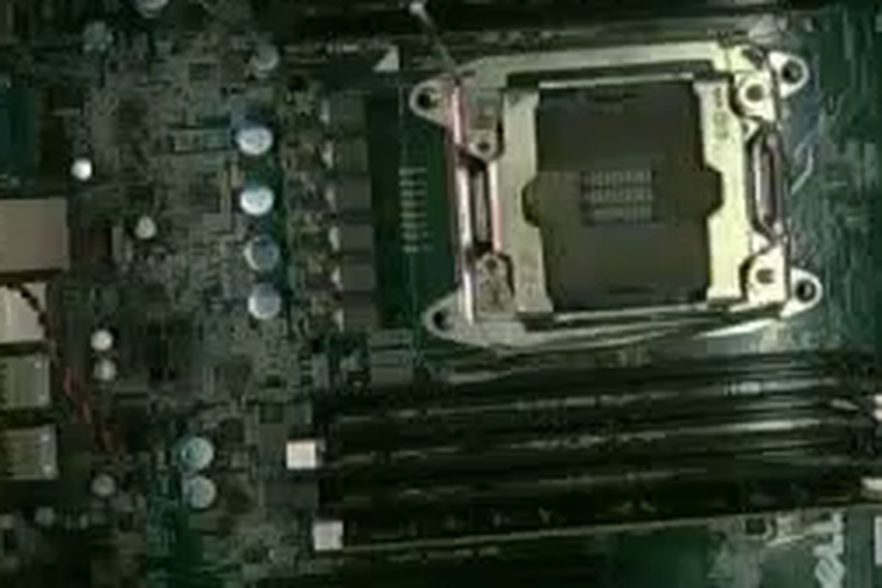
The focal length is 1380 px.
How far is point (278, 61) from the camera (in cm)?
34.4
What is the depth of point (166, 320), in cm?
35.1
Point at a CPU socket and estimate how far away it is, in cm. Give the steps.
Position in the image: (621, 194)
Edge pixels: (456, 206), (781, 184)
Apparent size = √((781 − 456)² + (206 − 184)²) = 326 px
Real size ≈ 8.3 cm
Distance from the camera = focal length × real size / apparent size = 1380 × 8.3 / 326 = 35.1 cm
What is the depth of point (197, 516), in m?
0.353
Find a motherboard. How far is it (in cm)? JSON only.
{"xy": [596, 271], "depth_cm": 35.0}
